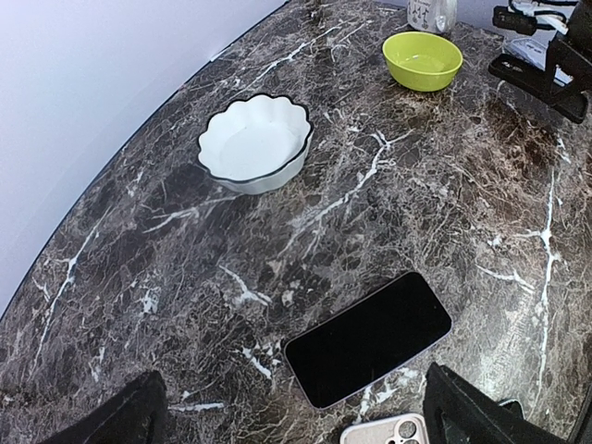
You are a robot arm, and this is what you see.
Going by depth from the camera, is the spot at pixel (400, 57) the nearer one relative to the spot at pixel (467, 138)?
Answer: No.
Please report the distance between the lens and the spot at pixel (210, 351).
Answer: Approximately 0.290 metres.
Pick the nearer of the spot at pixel (191, 257) and the spot at pixel (404, 431).
Answer: The spot at pixel (404, 431).
